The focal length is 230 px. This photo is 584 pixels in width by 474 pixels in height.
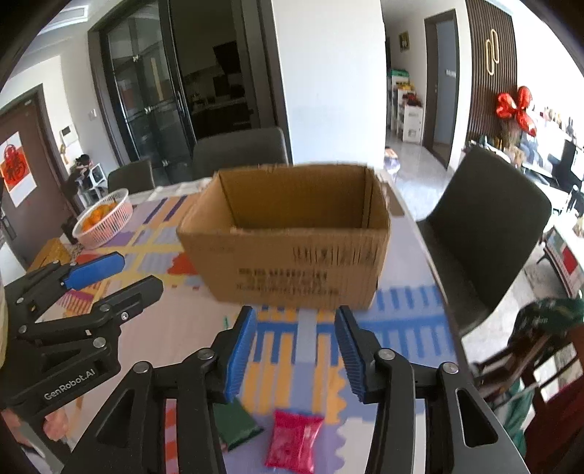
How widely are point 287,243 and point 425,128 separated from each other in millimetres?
3585

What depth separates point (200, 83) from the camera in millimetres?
2706

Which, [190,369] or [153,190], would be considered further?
[153,190]

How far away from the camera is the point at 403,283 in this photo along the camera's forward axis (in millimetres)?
323

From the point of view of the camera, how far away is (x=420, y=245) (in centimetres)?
37.5

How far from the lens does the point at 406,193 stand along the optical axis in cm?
184.3

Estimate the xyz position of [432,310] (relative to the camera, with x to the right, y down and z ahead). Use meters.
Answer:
(0.203, 0.088, 0.281)

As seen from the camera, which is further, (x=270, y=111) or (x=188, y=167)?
(x=188, y=167)

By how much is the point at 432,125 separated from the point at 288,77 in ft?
8.973

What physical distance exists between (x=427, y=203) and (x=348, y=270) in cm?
189.8

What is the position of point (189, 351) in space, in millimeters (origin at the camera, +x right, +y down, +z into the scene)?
(-154, 145, 278)

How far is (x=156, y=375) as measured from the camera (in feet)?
0.210

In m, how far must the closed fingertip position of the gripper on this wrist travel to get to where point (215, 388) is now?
0.073

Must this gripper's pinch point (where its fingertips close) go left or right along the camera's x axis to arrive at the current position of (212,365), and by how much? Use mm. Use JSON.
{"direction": "left", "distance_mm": 32}

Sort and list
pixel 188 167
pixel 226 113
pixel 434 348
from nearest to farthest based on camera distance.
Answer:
1. pixel 434 348
2. pixel 188 167
3. pixel 226 113

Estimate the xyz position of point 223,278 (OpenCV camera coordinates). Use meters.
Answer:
(-0.093, 0.036, 0.279)

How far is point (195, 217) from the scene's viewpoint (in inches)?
10.54

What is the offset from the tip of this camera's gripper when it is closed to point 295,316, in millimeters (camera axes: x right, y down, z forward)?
(-1, 56, 179)

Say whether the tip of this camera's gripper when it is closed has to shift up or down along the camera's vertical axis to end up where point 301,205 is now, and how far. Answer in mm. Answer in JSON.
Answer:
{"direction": "up", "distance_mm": 110}

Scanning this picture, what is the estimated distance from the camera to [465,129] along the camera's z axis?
5.146 feet

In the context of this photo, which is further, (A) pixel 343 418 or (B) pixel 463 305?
(B) pixel 463 305

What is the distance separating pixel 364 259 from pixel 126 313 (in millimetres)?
206

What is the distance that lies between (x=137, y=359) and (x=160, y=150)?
1844mm

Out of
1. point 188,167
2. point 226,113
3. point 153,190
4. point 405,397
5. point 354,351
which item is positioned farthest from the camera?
point 226,113

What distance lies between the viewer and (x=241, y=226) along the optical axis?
402mm

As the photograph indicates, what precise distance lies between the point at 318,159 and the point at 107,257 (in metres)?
1.401

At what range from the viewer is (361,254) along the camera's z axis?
0.212 meters
